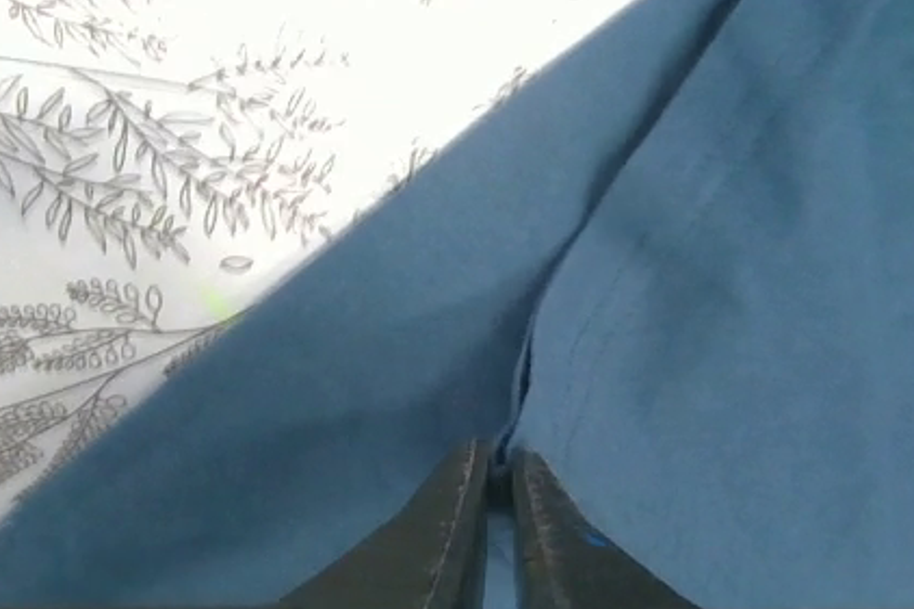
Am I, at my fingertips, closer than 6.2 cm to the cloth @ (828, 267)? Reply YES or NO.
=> NO
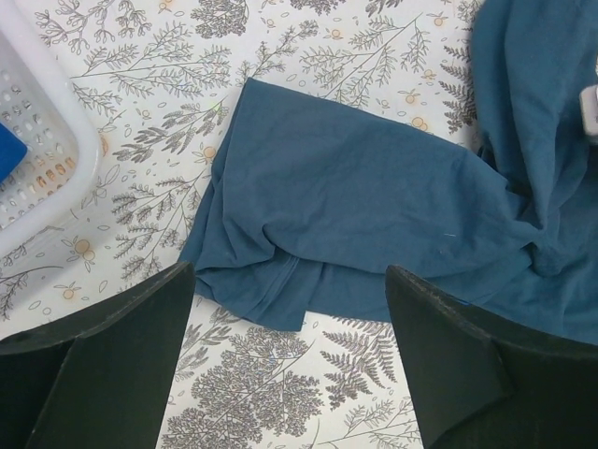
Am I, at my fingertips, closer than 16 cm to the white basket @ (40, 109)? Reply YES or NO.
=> NO
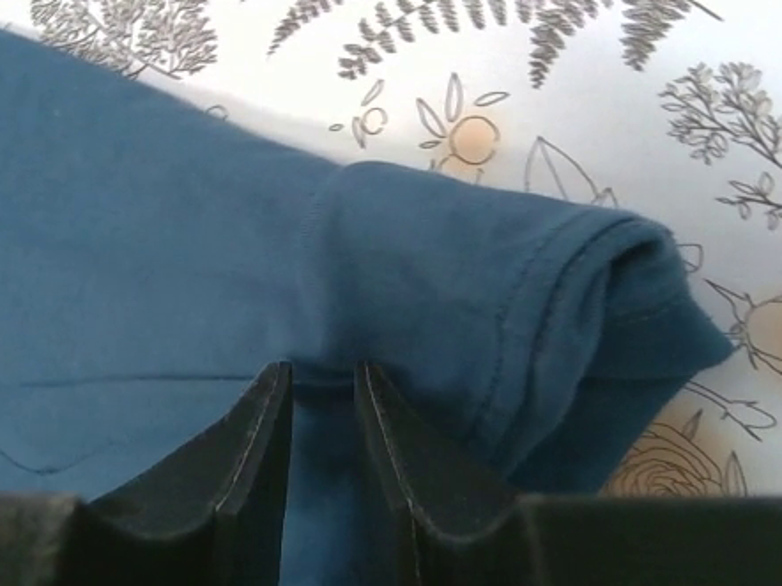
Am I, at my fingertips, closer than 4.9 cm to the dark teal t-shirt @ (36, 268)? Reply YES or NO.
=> NO
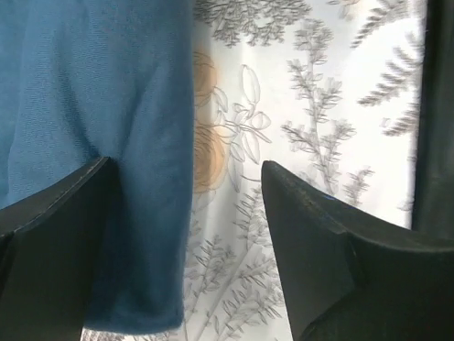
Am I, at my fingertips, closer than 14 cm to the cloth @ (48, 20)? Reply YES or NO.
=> YES
